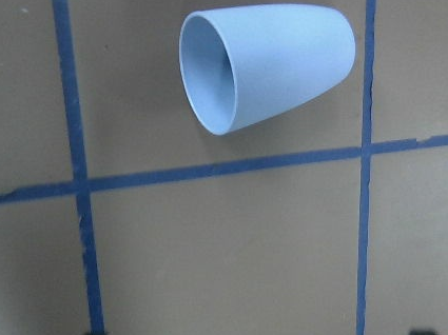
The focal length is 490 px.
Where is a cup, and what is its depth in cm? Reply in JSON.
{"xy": [254, 62], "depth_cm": 29.6}
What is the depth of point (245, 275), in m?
0.412
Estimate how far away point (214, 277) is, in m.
0.402
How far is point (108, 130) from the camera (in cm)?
34.5
